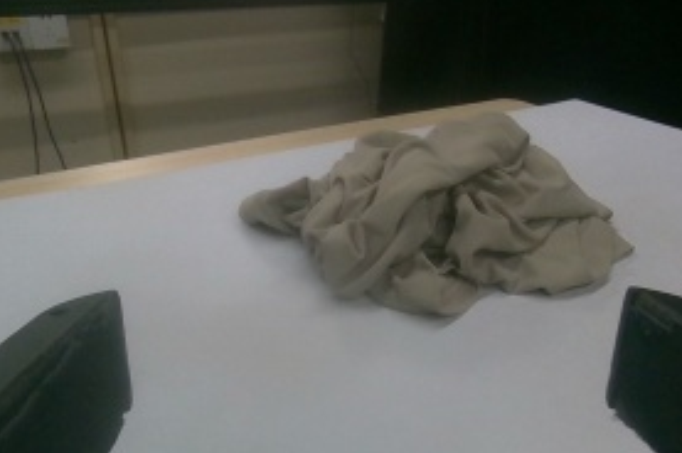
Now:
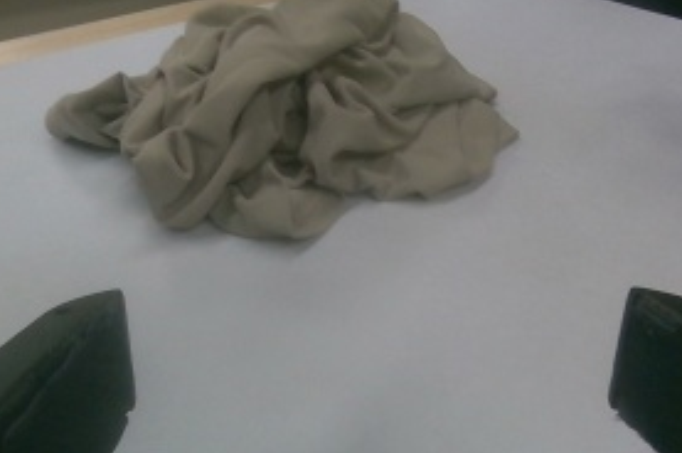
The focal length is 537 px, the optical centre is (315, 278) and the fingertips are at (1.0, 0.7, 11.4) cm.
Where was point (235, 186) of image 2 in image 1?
[392, 269]
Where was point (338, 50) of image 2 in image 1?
[481, 170]
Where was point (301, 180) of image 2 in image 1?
[445, 269]
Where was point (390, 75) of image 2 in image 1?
[522, 192]
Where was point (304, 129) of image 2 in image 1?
[450, 229]
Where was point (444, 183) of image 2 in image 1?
[567, 283]
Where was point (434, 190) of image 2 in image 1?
[558, 288]
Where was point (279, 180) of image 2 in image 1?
[429, 267]
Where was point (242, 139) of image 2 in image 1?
[404, 232]
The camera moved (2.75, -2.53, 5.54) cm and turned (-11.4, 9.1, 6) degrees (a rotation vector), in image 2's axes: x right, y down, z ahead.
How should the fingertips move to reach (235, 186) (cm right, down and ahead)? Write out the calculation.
Same point in image 1: (392, 269)
Lens distortion: small
Corrected for the turn = (392, 269) rotated by (11.4, -9.1, -6) degrees = (300, 157)
Shift in x = 300 − 235 = 65 px
Pixels from centre = 300 − 315 = -15 px
Depth = (focal length × move right − pixels from centre × move ahead) ÷ shift = (537 × 2.75 − (-15) × 5.54) ÷ 65 = (1476.75 − (-83.1)) ÷ 65 = 1559.85 ÷ 65 = 24.0 cm
Right of the camera = (x − centre x) × depth ÷ focal length = (235 − 315) × 24.0 ÷ 537 = -3.6 cm
Down from the camera = (y − centre y) × depth ÷ focal length = (186 − 278) × 24.0 ÷ 537 = -4.1 cm
Offset = (right, down, depth) − fingertips = (-3.6, -4.1, 24.0) − (1.0, 0.7, 11.4) = (-4.6, -4.8, 12.6) cm
Is that point where the fingertips would close? no
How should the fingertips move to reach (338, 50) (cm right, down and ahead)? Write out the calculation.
Same point in image 1: (481, 170)
Lens distortion: small
Corrected for the turn = (481, 170) rotated by (11.4, -9.1, -6) degrees = (381, 45)
Shift in x = 381 − 338 = 43 px
Pixels from centre = 381 − 315 = 66 px
Depth = (focal length × move right − pixels from centre × move ahead) ÷ shift = (537 × 2.75 − 66 × 5.54) ÷ 43 = (1476.75 − 365.64) ÷ 43 = 1111.11 ÷ 43 = 25.8 cm
Right of the camera = (x − centre x) × depth ÷ focal length = (338 − 315) × 25.8 ÷ 537 = 1.1 cm
Down from the camera = (y − centre y) × depth ÷ focal length = (50 − 278) × 25.8 ÷ 537 = -11.0 cm
Offset = (right, down, depth) − fingertips = (1.1, -11.0, 25.8) − (1.0, 0.7, 11.4) = (0.1, -11.7, 14.4) cm
Is that point where the fingertips would close? no
